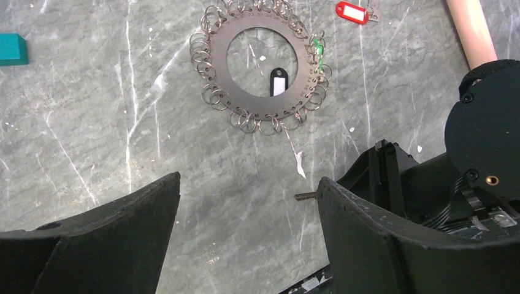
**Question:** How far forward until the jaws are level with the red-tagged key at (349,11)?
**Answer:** 28.6 cm.

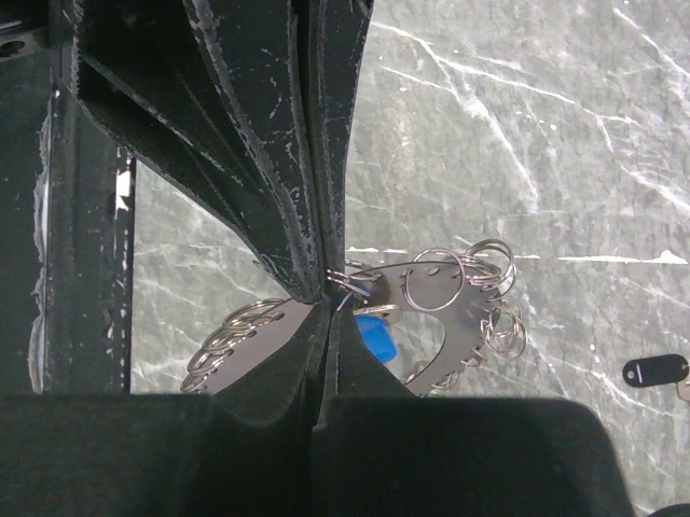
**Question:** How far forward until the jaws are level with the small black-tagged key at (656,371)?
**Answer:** 8.4 cm.

